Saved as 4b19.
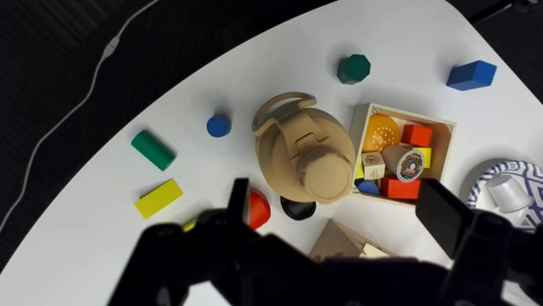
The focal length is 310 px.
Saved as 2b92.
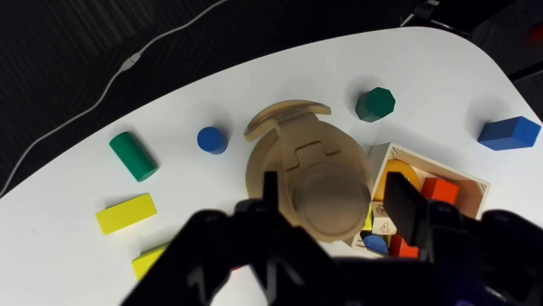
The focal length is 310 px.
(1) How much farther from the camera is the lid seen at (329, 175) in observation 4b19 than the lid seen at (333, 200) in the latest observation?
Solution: 2.7 in
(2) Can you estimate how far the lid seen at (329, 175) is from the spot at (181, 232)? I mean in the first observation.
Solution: 5.6 in
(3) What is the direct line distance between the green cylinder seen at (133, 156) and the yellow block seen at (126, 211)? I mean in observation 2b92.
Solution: 2.9 in
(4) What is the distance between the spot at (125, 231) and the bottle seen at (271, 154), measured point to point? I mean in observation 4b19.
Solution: 13.4 in
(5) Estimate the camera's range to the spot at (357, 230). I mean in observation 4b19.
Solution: 20.2 in
